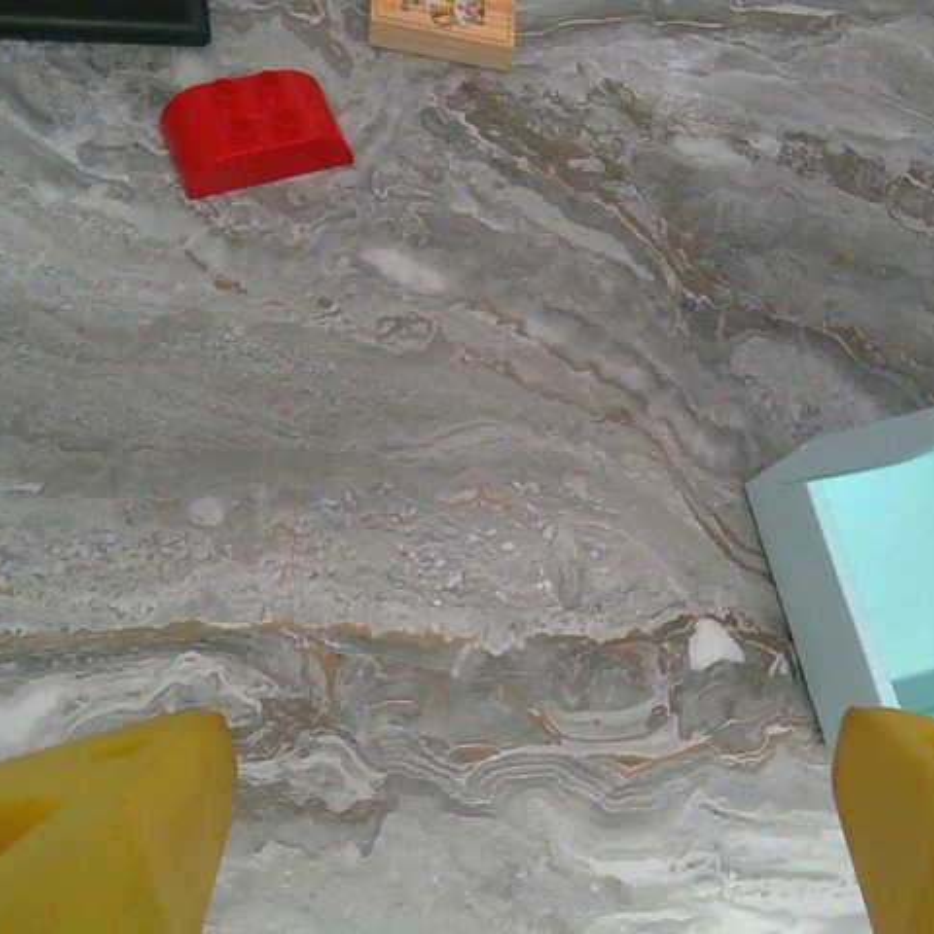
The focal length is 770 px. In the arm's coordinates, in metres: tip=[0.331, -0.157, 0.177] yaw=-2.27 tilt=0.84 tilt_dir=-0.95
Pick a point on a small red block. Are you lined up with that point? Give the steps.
Small red block: at (263, 127)
Going straight down, the gripper lands at: (398, 753)
Offset right in the image ≈ -0.063 m
Offset up in the image ≈ 0.210 m
Image right, in the arm's axes = (cos(yaw), sin(yaw)) = (cos(-2.27), sin(-2.27)) = (-0.644, -0.765)
Image up, in the arm's axes = (-sin(yaw), cos(yaw)) = (0.765, -0.644)
Move = offset right * image right + offset up * image up = -0.063 * (-0.644, -0.765) + 0.210 * (0.765, -0.644) = (0.201, -0.087) m
Goal = tip + move = (0.331, -0.157) + (0.201, -0.087) = (0.532, -0.244) m
Distance to move = sqrt(0.201^2 + (-0.087)^2) = 0.219 m
Lined up (within 0.02 m)? 0.219 >= 0.02, so no
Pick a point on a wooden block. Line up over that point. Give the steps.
Wooden block: at (475, 37)
Going straight down, the gripper lands at: (398, 753)
Offset right in the image ≈ 0.013 m
Offset up in the image ≈ 0.278 m
Image right, in the arm's axes = (cos(yaw), sin(yaw)) = (cos(-2.27), sin(-2.27)) = (-0.644, -0.765)
Image up, in the arm's axes = (-sin(yaw), cos(yaw)) = (0.765, -0.644)
Move = offset right * image right + offset up * image up = 0.013 * (-0.644, -0.765) + 0.278 * (0.765, -0.644) = (0.204, -0.189) m
Goal = tip + move = (0.331, -0.157) + (0.204, -0.189) = (0.535, -0.346) m
Distance to move = sqrt(0.204^2 + (-0.189)^2) = 0.278 m
Lined up to begin with (within 0.02 m)? 0.278 >= 0.02, so no
